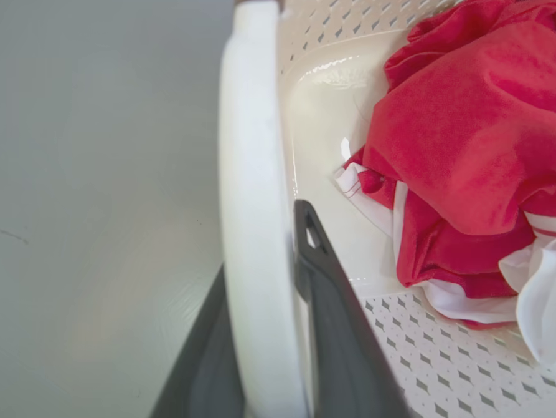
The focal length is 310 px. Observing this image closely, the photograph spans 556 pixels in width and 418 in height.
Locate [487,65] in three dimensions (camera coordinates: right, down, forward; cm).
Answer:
(9.3, -6.3, 13.0)

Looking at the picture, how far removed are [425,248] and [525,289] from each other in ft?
0.162

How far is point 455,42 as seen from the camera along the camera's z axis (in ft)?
0.520

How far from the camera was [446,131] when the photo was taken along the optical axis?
0.143 meters

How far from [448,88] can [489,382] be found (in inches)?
5.44

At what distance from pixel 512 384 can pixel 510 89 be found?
13.5cm

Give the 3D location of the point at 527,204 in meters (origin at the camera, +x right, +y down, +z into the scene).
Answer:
(0.130, -0.002, 0.157)

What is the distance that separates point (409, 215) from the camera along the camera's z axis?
0.176m

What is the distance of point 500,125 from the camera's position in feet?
0.435

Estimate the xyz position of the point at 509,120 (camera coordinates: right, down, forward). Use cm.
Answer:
(10.1, -3.9, 13.1)

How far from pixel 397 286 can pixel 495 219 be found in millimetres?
77

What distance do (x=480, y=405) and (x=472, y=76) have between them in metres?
0.145

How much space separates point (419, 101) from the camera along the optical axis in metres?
0.148

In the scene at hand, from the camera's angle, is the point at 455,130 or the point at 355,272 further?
the point at 355,272

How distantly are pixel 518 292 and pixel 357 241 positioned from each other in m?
0.088

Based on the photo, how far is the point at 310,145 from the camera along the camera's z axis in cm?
20.1

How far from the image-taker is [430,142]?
0.148 meters

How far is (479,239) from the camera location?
16.9 cm

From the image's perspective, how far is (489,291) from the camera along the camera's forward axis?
17.5 centimetres

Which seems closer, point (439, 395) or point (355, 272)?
point (439, 395)
